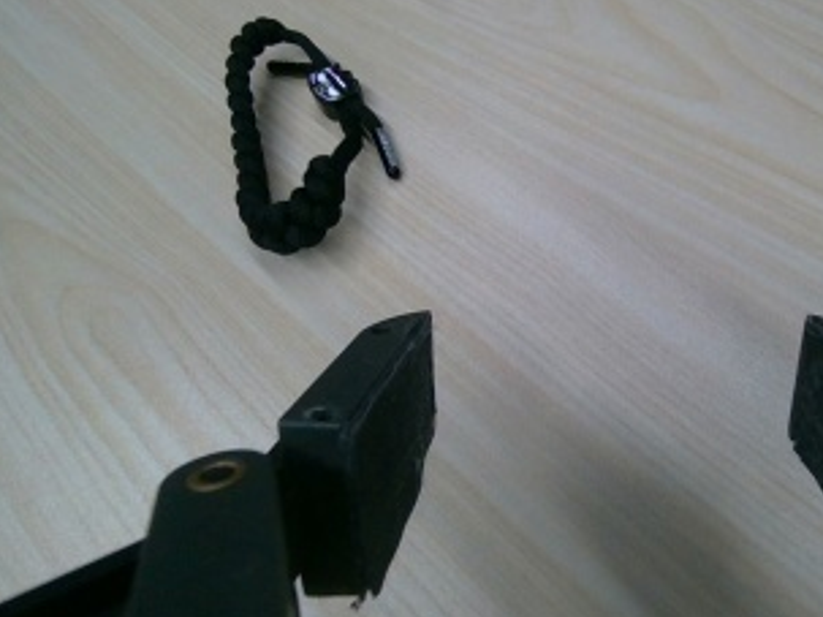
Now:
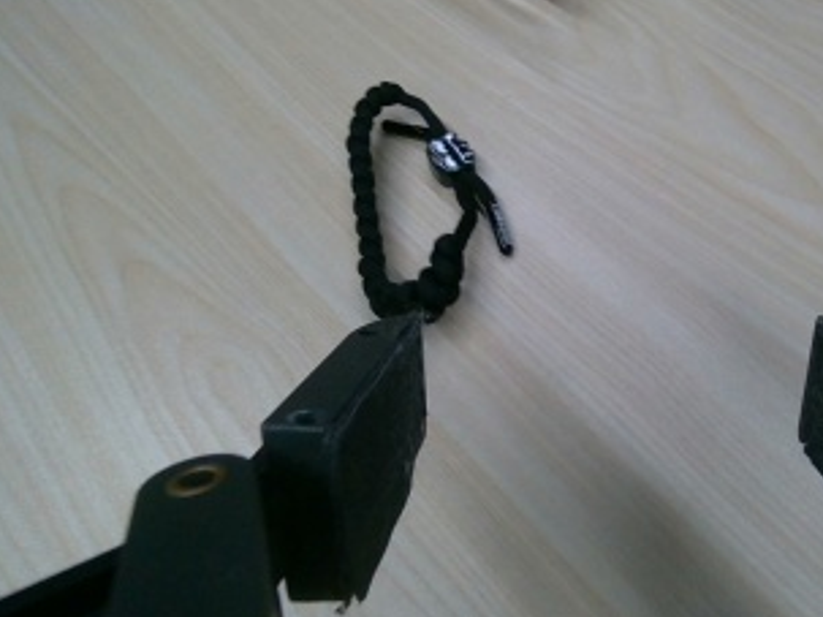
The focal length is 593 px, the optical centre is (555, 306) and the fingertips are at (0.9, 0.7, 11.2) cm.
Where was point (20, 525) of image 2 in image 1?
out of view
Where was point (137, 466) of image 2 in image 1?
[12, 419]
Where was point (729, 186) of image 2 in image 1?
[622, 92]
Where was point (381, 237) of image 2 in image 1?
[265, 172]
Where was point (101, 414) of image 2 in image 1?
out of view
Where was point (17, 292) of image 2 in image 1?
out of view
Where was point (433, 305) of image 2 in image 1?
[312, 228]
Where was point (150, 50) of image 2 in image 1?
[31, 16]
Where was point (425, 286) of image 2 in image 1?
[299, 207]
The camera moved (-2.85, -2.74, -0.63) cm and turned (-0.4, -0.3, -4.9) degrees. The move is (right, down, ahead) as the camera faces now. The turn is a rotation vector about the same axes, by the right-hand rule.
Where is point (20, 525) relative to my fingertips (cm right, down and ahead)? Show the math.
Match in image 1: out of view, so can't triangulate
Estimated depth ≈ 15.4 cm
Right of the camera ≈ -14.0 cm
Down from the camera ≈ 5.8 cm
Offset = (right, down, depth) - fingertips = (-14.0, 5.8, 15.4) - (0.9, 0.7, 11.2) = (-14.9, 5.1, 4.2) cm
Is that point where the fingertips would close? no
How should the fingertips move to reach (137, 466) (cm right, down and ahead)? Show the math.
Match in image 1: (12, 419)
Lens distortion: small
With the camera's turn undone = (12, 419) rotated by (0.4, 0.3, 4.9) degrees = (11, 368)
Shift in x = 11 - 137 = -126 px
Pixels from centre = 11 - 555 = -544 px
Depth = (focal length · move right - pixels from centre · move ahead) / shift = (593 · (-2.85) - (-544) · (-0.63)) / (-126) = (-1690.05 - 342.72) / (-126) = -2032.77 / (-126) = 16.1 cm
Right of the camera ≈ -11.5 cm
Down from the camera ≈ 4.4 cm
Offset = (right, down, depth) - fingertips = (-11.5, 4.4, 16.1) - (0.9, 0.7, 11.2) = (-12.4, 3.7, 4.9) cm
Is that point where the fingertips would close? no
